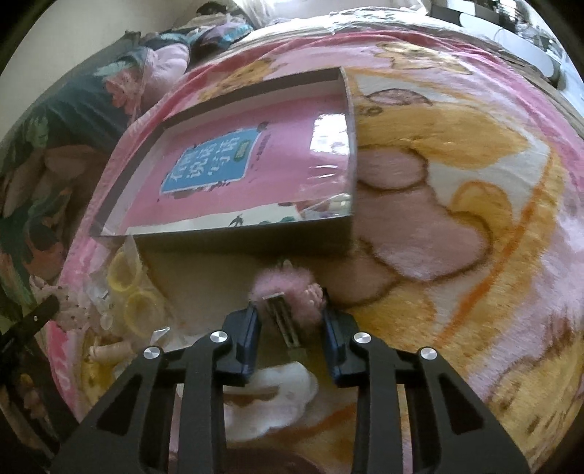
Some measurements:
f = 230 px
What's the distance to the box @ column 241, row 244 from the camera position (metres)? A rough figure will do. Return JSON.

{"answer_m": 0.14}

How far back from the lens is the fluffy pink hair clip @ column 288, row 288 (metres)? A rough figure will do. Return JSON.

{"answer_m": 0.10}

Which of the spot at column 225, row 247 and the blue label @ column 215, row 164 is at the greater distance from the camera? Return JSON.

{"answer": "blue label @ column 215, row 164"}

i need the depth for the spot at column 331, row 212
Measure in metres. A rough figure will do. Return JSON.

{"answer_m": 0.15}

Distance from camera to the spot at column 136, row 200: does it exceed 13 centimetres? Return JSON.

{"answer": true}

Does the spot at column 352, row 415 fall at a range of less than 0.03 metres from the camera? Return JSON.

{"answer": false}

